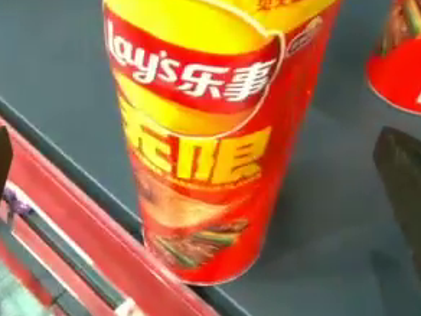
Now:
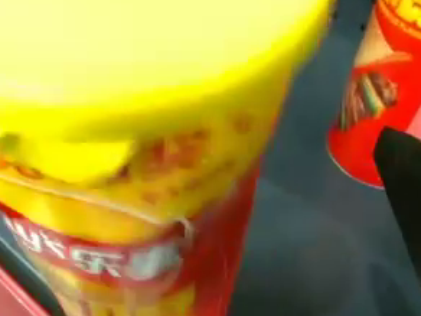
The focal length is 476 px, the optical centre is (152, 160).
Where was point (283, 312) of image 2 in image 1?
[320, 217]
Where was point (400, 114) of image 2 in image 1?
out of view
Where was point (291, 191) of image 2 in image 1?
[330, 114]
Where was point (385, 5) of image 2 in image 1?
out of view
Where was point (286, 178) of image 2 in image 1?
[325, 102]
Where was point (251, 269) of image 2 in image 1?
[291, 181]
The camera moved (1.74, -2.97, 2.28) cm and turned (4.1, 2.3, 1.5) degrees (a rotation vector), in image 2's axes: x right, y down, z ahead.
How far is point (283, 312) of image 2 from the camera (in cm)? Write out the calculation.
Match in image 1: (320, 217)
Lens distortion: small
With the camera's turn undone = (320, 217) rotated by (-4.1, -2.3, -1.5) degrees = (302, 247)
Parallax in y = 247 - 312 = -65 px
Pixels from centre = 247 - 160 = 87 px
Depth = (focal length * move down - pixels from centre * move ahead) / parallax = (476 * (-2.97) - 87 * 2.28) / (-65) = (-1413.72 - 198.36) / (-65) = -1612.08 / (-65) = 24.8 cm
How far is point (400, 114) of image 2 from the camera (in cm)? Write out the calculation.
Match in image 1: out of view, so can't triangulate
Estimated depth ≈ 23.9 cm
